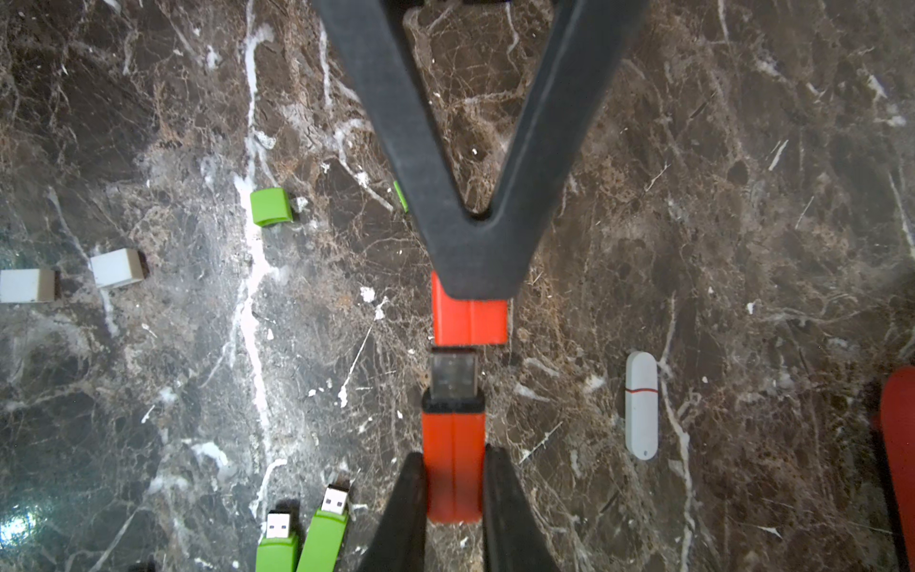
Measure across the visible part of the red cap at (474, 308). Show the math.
Physical size ≈ 1.7 cm
Edge pixels: (432, 308), (508, 308)
Apparent size = 508 - 432 = 76 px
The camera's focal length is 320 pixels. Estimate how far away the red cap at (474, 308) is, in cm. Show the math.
Distance from the camera = focal length × physical size / apparent size = 320 × 1.7 / 76 = 7.2 cm
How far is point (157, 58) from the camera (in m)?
0.183
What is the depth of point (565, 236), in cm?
20.5
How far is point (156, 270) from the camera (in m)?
0.177
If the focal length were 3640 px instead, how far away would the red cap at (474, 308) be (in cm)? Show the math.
Distance from the camera = focal length × physical size / apparent size = 3640 × 1.7 / 76 = 81.4 cm
